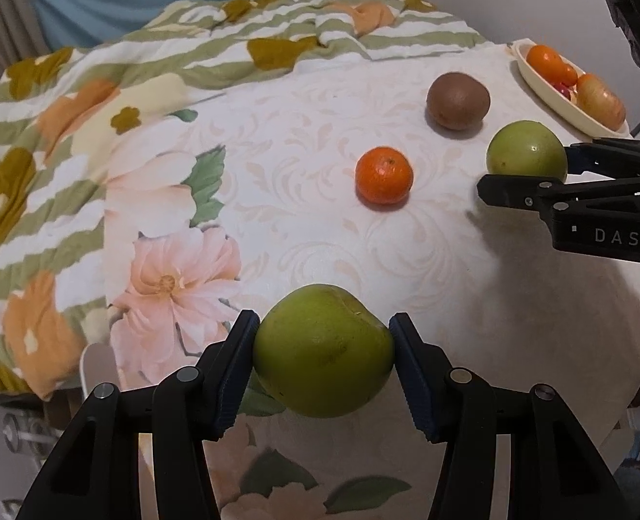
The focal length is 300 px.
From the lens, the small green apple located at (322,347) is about 0.091 m away.
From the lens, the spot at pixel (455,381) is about 0.073 m away.
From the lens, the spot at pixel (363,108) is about 0.223 m away.
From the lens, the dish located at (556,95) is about 0.211 m away.
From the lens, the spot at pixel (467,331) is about 0.151 m away.
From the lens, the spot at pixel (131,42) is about 0.493 m away.
